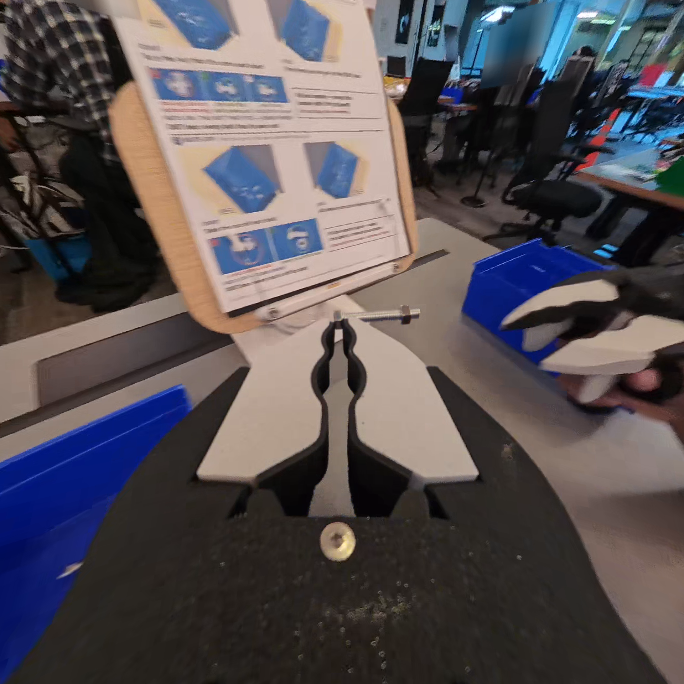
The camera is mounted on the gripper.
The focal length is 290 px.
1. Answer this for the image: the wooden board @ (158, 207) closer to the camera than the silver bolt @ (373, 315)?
nope
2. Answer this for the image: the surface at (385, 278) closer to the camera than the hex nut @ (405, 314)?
nope
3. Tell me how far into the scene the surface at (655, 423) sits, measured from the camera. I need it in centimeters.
The camera is 40.9 centimeters from the surface at (655, 423).
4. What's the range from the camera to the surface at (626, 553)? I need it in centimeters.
The depth is 29.6 centimeters.
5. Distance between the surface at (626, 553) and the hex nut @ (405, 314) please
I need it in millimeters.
I get 378 millimeters.
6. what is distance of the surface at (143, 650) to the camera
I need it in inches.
Roughly 1.5 inches from the viewpoint.
